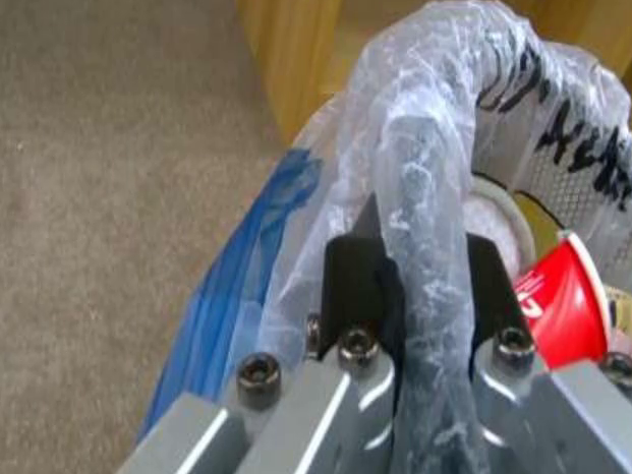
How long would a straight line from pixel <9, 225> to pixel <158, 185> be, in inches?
5.8 inches.

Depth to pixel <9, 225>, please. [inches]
19.5 inches.

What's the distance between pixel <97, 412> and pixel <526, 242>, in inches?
14.2 inches.

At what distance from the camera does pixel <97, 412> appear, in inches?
16.2 inches.

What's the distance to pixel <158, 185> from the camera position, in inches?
22.7 inches.

